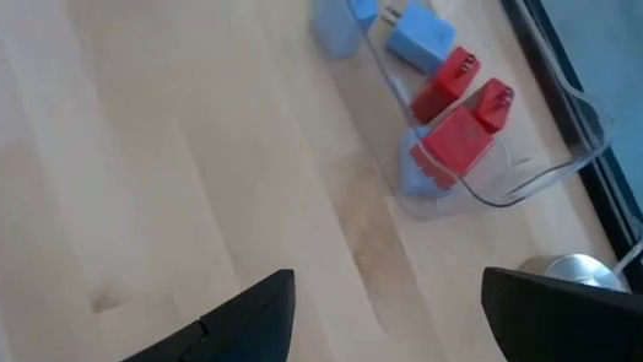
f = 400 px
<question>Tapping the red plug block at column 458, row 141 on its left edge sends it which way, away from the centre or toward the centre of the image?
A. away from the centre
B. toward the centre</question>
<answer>A</answer>
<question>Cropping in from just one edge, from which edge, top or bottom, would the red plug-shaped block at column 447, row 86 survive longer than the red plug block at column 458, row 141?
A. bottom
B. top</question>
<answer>A</answer>
